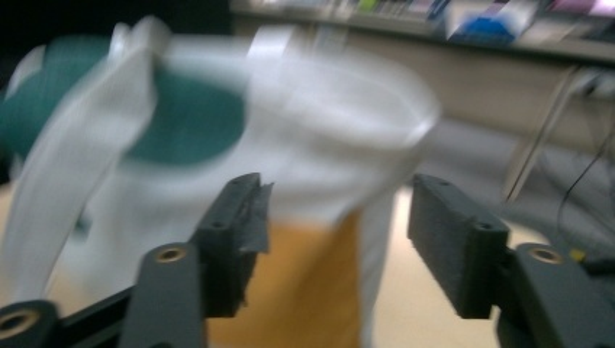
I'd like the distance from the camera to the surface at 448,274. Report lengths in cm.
Approximately 8.0 centimeters
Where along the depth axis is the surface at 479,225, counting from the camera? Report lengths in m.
Approximately 0.071 meters
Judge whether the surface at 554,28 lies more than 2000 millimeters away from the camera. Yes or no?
No
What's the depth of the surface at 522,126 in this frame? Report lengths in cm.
Approximately 140.2 centimeters
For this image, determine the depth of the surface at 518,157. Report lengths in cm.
Approximately 148.6 centimeters
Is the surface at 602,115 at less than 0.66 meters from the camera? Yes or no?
No
